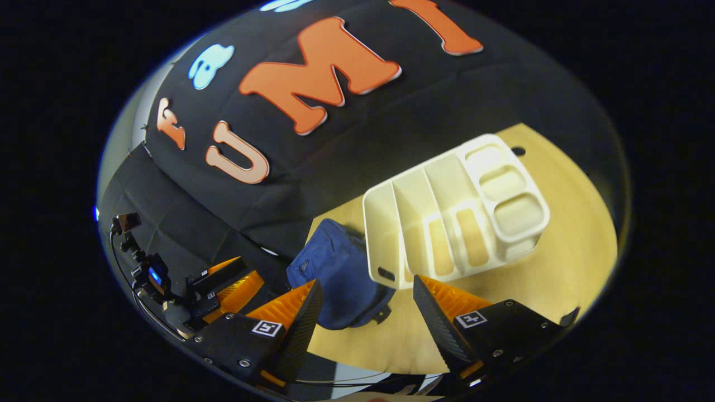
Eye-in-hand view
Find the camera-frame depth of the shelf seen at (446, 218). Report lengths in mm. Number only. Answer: 427
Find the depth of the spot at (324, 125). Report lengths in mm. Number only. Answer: 469
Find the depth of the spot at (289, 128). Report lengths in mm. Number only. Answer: 468
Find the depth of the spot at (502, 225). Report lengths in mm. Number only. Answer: 215
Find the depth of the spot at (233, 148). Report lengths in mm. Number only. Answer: 504
